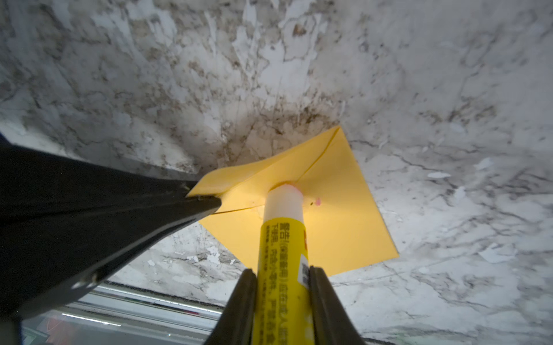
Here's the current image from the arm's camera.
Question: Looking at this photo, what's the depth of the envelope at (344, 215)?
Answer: I'd estimate 12.3 centimetres.

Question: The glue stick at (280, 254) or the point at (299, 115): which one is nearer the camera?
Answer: The glue stick at (280, 254) is closer.

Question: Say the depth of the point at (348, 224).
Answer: The depth is 12.6 centimetres.

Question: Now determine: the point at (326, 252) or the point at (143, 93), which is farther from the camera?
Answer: I think the point at (326, 252).

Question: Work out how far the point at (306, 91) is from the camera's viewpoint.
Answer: Maybe 9.2 centimetres.

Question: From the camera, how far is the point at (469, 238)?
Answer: That's 13.3 centimetres.

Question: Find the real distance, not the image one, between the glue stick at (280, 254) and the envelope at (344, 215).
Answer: It comes to 6.6 centimetres.

